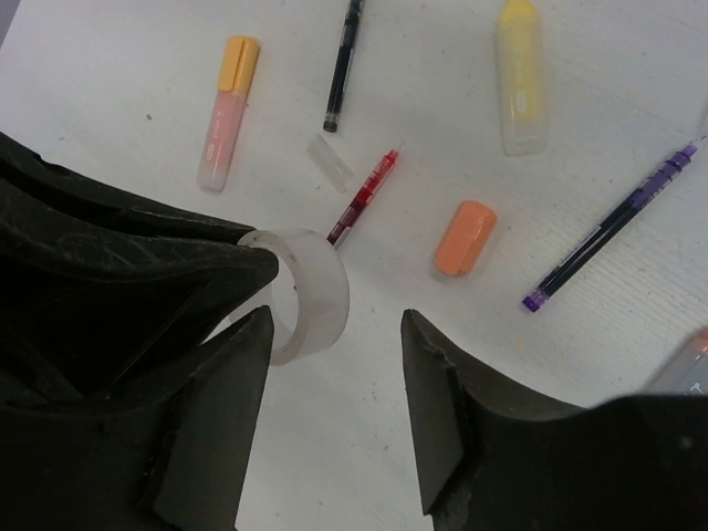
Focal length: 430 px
Find the depth of the spot at pixel (x=254, y=405).
[A] 0.060 metres
[B] 0.131 metres
[C] 0.027 metres
=> [B]
I want to know how far the spot at pixel (x=254, y=501) is from the camera.
[A] 0.656 metres
[B] 0.459 metres
[C] 0.321 metres
=> [C]
Range to the spot at pixel (x=592, y=371)?
[A] 0.407 metres
[B] 0.138 metres
[C] 0.237 metres
[D] 0.698 metres
=> [C]
